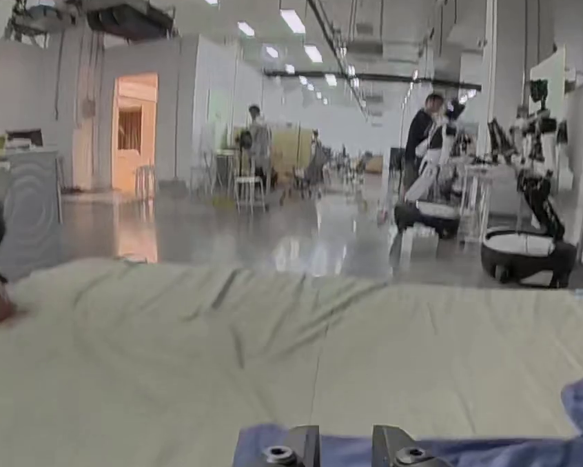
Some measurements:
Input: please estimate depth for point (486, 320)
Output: 30.8 in.
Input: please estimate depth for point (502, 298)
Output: 36.2 in.
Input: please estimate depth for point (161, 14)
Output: 254.8 in.
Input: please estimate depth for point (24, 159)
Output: 84.3 in.
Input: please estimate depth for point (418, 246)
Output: 133.1 in.
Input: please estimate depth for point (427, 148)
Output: 155.8 in.
